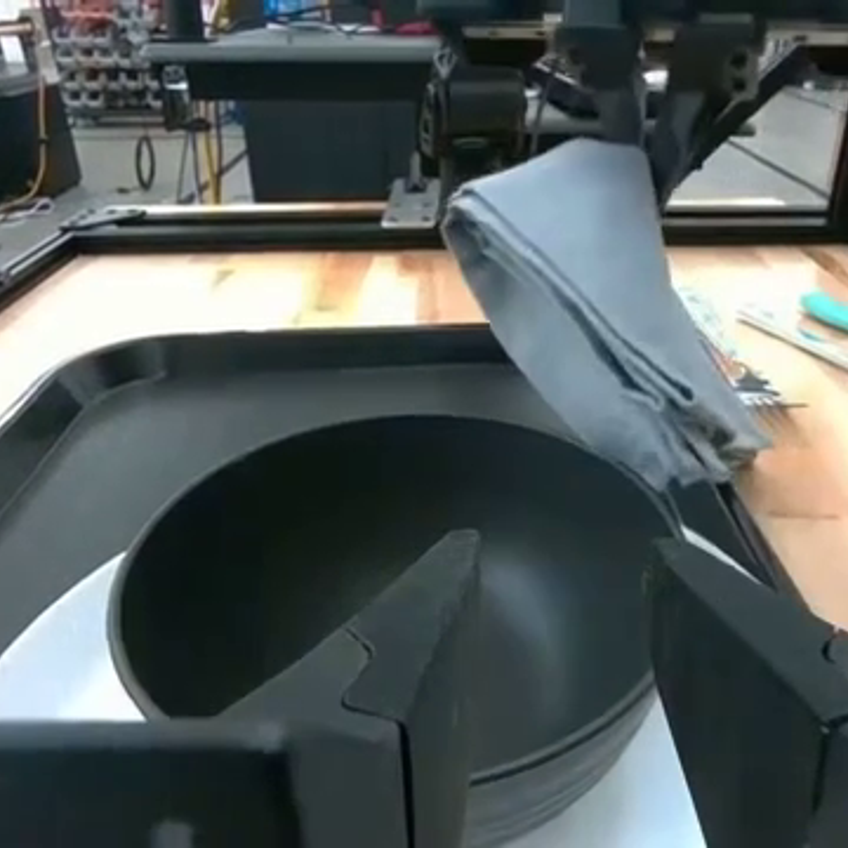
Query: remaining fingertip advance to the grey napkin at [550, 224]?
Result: About 19.1 cm.
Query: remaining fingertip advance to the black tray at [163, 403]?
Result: About 34.0 cm.
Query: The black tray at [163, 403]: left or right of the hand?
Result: Left.
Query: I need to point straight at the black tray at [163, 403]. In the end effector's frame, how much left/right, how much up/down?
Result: Left 21.2 cm and down 8.6 cm.
